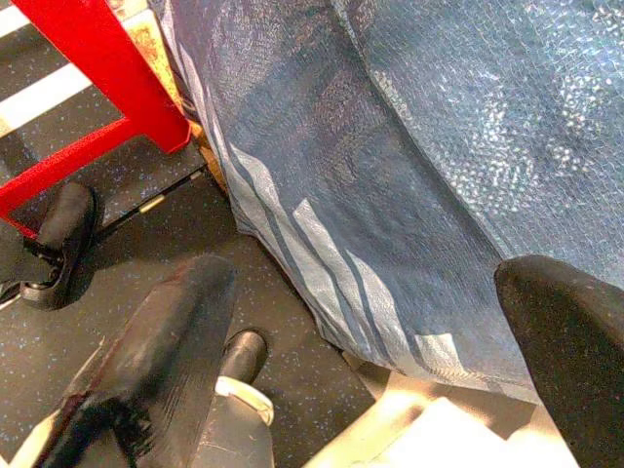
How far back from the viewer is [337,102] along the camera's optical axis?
0.20 meters

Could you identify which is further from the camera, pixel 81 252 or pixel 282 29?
pixel 81 252

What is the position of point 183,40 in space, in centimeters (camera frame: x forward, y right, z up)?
(32.8, -10.8, 15.8)

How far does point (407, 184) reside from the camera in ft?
0.61

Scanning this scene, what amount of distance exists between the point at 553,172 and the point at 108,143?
1.669 feet

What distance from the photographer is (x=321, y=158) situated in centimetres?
23.0

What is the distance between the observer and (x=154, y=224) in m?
0.61

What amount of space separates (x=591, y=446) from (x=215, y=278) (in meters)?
0.08

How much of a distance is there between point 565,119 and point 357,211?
0.12 meters

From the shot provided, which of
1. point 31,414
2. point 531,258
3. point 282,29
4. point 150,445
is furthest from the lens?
point 31,414

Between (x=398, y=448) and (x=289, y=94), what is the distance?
30.1 cm

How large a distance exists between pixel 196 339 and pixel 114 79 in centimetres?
43.6

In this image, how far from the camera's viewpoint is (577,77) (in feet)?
0.40

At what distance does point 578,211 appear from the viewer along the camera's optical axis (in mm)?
138

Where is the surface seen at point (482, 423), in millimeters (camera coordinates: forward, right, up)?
(324, 140, -160)

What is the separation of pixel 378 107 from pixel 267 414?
27.3cm

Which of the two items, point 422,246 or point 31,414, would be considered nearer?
point 422,246

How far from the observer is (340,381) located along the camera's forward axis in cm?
62.0

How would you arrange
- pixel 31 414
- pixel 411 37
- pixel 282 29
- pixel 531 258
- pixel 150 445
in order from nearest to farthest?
1. pixel 150 445
2. pixel 531 258
3. pixel 411 37
4. pixel 282 29
5. pixel 31 414

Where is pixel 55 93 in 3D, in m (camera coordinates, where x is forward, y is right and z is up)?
(0.591, -0.389, 0.207)

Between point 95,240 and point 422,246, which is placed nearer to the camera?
point 422,246

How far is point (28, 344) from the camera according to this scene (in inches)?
22.71

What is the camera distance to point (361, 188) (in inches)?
8.52
